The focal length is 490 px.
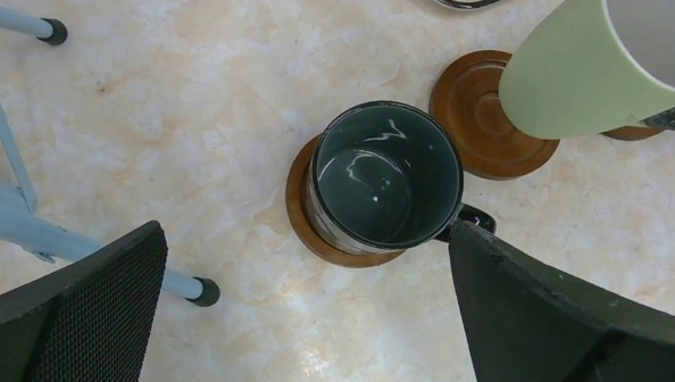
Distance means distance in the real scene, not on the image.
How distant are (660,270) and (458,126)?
19.7 centimetres

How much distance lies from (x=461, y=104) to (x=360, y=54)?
93mm

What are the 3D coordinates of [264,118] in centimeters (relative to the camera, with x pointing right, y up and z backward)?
(-5.8, 5.7, -38.5)

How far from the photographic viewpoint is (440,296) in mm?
377

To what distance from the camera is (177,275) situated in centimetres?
30.2

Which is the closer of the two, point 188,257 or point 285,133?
point 188,257

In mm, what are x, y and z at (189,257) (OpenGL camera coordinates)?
(-109, -48, -355)

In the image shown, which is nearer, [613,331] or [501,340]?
[613,331]

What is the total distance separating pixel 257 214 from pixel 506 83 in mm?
198

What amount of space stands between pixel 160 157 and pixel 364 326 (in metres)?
0.198

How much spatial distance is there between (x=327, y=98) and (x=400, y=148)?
0.085 metres

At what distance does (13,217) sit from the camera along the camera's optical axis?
0.182 m

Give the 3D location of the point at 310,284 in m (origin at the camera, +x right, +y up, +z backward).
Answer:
(-0.020, -0.069, -0.365)

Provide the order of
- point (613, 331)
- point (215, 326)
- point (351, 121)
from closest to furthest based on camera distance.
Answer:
1. point (613, 331)
2. point (351, 121)
3. point (215, 326)

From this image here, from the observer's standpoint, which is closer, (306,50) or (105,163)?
(105,163)

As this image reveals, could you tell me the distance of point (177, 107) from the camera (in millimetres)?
376

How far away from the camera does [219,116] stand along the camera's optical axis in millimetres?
380

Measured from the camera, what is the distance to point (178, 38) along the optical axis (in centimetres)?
38.8

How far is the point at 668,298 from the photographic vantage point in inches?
15.86

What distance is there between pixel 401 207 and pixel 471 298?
24.3 cm

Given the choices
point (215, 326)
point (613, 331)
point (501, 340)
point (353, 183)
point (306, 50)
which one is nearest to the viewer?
point (613, 331)

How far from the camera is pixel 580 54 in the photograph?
0.263m

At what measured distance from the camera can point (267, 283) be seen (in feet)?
1.182
